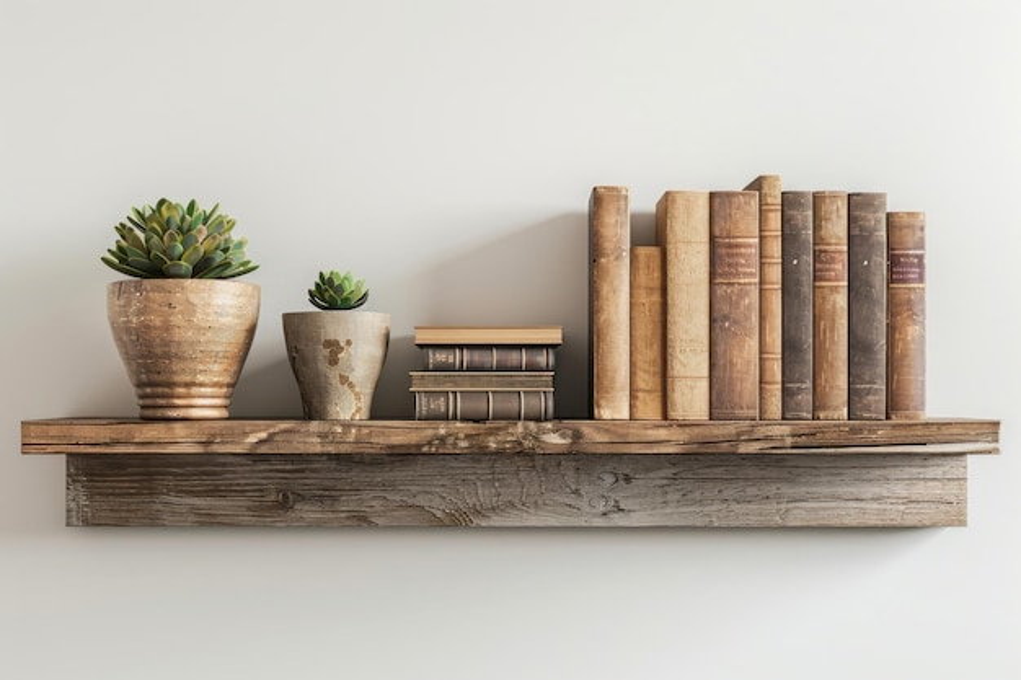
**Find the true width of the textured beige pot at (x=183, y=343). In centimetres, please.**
14.8 centimetres

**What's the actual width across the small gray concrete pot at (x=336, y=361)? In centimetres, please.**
11.1 centimetres

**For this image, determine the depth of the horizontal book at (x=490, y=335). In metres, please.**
1.576 metres

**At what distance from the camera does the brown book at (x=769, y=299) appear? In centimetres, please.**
157.8 centimetres

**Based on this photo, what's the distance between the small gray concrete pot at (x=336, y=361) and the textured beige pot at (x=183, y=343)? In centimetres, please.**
15.3 centimetres

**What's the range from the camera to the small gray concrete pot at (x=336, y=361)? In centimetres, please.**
158.3 centimetres

